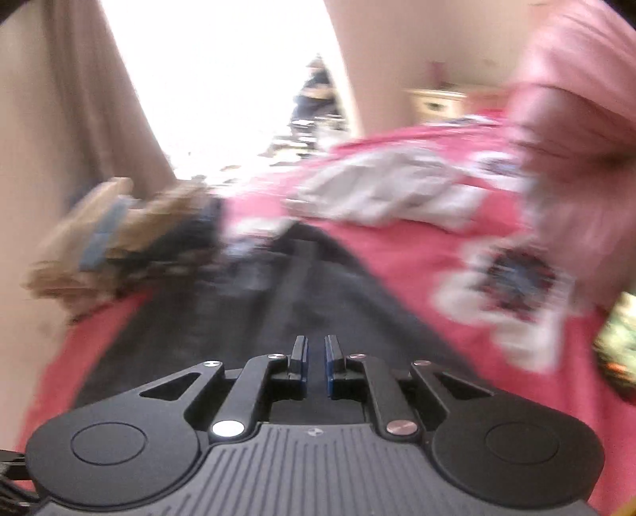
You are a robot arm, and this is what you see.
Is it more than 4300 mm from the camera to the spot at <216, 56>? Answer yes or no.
No.
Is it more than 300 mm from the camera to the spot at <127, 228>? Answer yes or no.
Yes.
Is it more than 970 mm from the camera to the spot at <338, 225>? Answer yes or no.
No.
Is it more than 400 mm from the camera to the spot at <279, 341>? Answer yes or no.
No.
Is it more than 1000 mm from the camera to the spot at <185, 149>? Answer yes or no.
Yes.
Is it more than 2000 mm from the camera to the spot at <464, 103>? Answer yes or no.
No.
